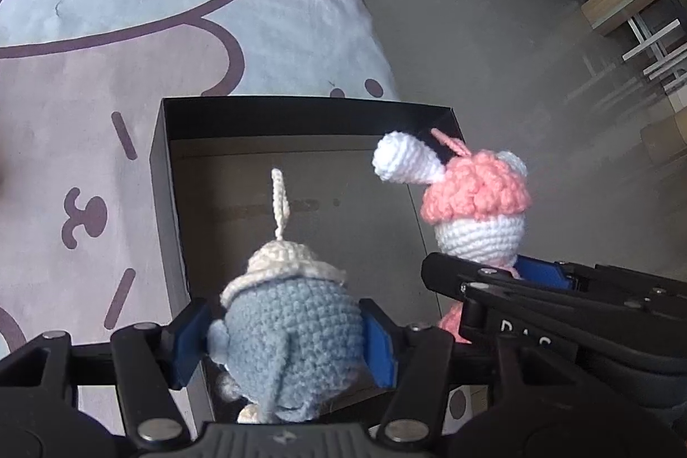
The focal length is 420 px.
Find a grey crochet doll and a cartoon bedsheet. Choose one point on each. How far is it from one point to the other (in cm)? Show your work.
Grey crochet doll: pixel (288, 341), depth ≈ 11.6 cm
Cartoon bedsheet: pixel (65, 0), depth ≈ 26.8 cm
Gap in the image plane ≈ 26.8 cm
Depth gap = 26.8 - 11.6 = 15.2 cm
Distance = sqrt(gap in the image plane^2 + depth gap^2) = sqrt(26.8^2 + 15.2^2) = 30.8 cm
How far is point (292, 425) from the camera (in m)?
0.061
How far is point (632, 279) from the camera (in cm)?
14.6
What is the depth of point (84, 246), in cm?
22.4
